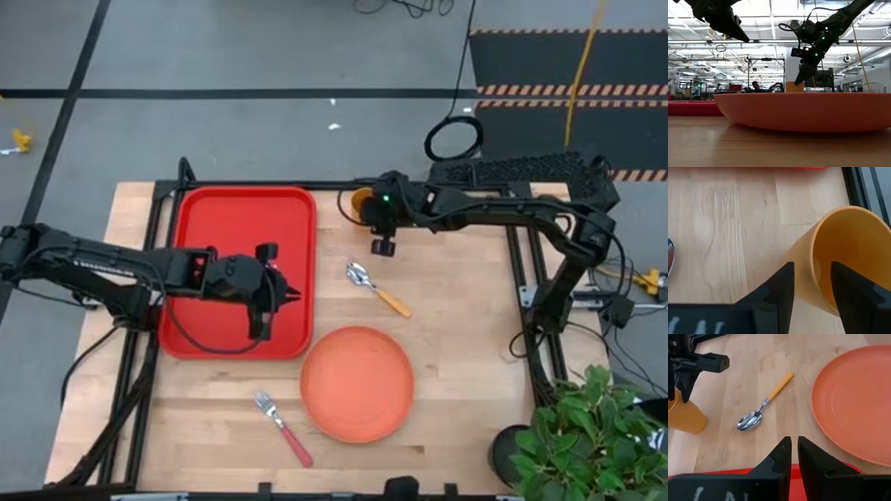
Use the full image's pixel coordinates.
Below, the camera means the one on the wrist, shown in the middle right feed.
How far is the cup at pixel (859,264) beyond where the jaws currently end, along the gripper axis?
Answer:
3.6 centimetres
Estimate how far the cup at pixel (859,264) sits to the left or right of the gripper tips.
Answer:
right 4.5 centimetres
